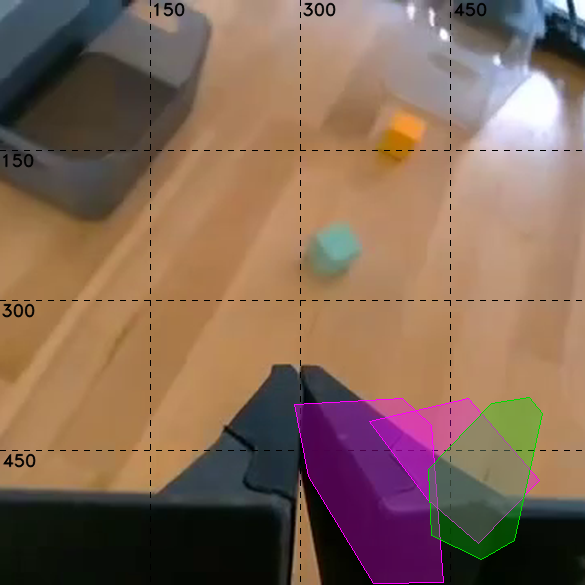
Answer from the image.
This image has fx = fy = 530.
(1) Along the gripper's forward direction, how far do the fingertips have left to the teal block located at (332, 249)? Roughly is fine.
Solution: approx. 0.32 m
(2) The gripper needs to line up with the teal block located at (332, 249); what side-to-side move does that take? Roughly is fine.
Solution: 0.06 m right
